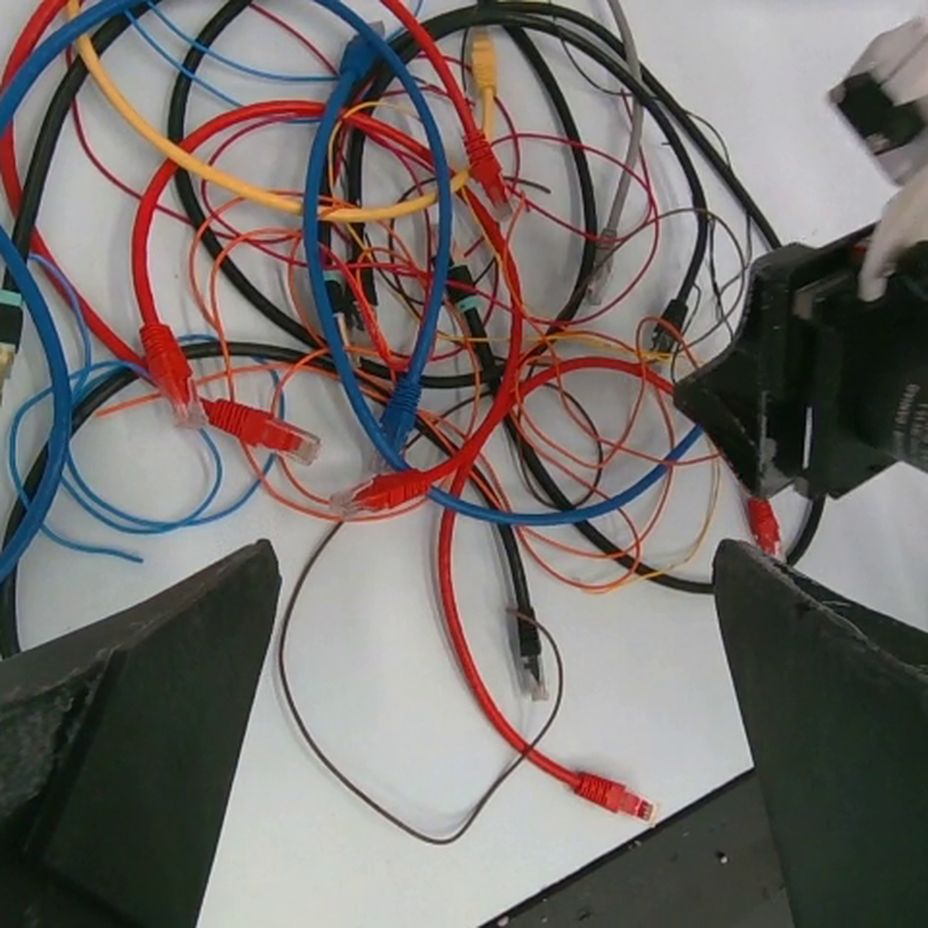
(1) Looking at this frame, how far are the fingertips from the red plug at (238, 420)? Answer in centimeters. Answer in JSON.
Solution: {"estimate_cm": 18.0}
